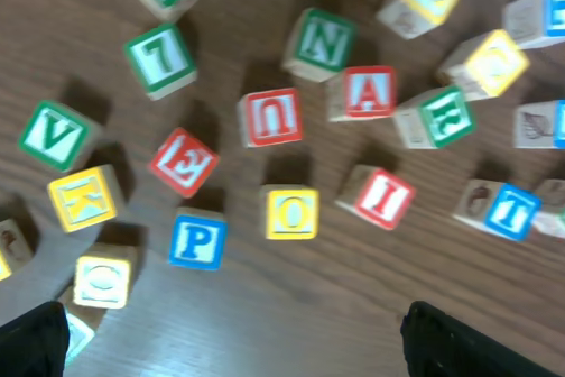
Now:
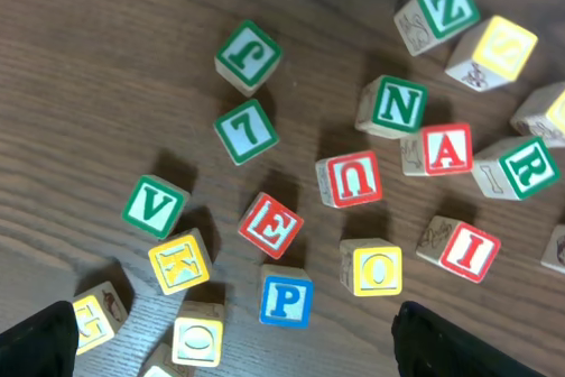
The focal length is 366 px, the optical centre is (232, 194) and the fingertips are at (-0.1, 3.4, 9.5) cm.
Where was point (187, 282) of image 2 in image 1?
[92, 218]
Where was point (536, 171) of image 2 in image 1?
[452, 120]
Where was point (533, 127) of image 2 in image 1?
[454, 78]
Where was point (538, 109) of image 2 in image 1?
[461, 59]
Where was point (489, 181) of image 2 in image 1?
[410, 130]
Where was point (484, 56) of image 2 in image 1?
out of view
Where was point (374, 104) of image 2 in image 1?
[298, 38]
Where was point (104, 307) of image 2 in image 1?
[0, 245]
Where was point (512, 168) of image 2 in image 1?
[430, 117]
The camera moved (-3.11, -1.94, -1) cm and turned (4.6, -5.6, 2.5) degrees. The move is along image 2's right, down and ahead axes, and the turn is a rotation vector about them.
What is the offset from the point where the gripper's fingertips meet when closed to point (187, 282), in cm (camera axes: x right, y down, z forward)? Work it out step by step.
In image 1: (92, 218)
Lens distortion: small
Without the rotation = (92, 218) rotated by (-4.6, 5.6, -2.5) degrees = (132, 252)
Disparity in x = 132 − 187 = -55 px
Pixels from centre = 132 − 232 = -100 px
Depth = (focal length × move right − pixels from centre × move ahead) / disparity = (366 × (-3.11) − (-100) × (-1)) / (-55) = (-1138.26 − 100) / (-55) = -1238.26 / (-55) = 22.5 cm
Right of the camera = (x − centre x) × depth / focal length = (187 − 232) × 22.5 / 366 = -2.8 cm
Down from the camera = (y − centre y) × depth / focal length = (282 − 194) × 22.5 / 366 = 5.4 cm
Offset = (right, down, depth) − fingertips = (-2.8, 5.4, 22.5) − (-0.1, 3.4, 9.5) = (-2.7, 2.0, 13.0) cm
Between the fingers? no
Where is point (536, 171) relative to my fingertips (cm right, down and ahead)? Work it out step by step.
In image 1: (452, 120)
Lens distortion: small
Without the rotation = (452, 120) rotated by (-4.6, 5.6, -2.5) degrees = (497, 136)
Disparity in x = 497 − 536 = -39 px
Pixels from centre = 497 − 232 = 265 px
Depth = (focal length × move right − pixels from centre × move ahead) / disparity = (366 × (-3.11) − 265 × (-1)) / (-39) = (-1138.26 − (-265)) / (-39) = -873.26 / (-39) = 22.4 cm
Right of the camera ≈ 18.9 cm
Down from the camera ≈ -1.4 cm
Offset = (right, down, depth) − fingertips = (18.9, -1.4, 22.4) − (-0.1, 3.4, 9.5) = (19.0, -4.8, 12.9) cm
Between the fingers? no
